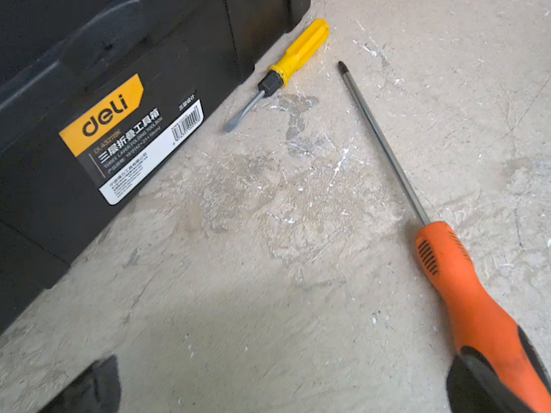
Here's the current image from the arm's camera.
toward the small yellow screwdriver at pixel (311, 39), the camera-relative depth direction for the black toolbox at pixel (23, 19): farther
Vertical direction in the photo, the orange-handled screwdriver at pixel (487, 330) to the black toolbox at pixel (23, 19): up.
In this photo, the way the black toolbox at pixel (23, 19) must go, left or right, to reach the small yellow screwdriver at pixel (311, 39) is right.
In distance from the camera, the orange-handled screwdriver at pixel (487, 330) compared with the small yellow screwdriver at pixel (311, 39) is closer.
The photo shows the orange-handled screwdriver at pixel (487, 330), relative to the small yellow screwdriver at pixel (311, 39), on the right.
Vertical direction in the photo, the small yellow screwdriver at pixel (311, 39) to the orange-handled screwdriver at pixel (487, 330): down.
